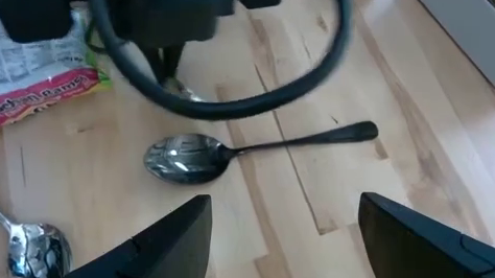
If the gripper moves 7 cm in the direction it points, is it still short of the dark spoon located at column 190, row 159, or not?
yes
teleop check: sideways distance from claw to the dark spoon located at column 190, row 159? Use centimetres. Use a full sentence.
In the left-right direction, the dark spoon located at column 190, row 159 is displaced from the claw by 6.5 cm to the left.
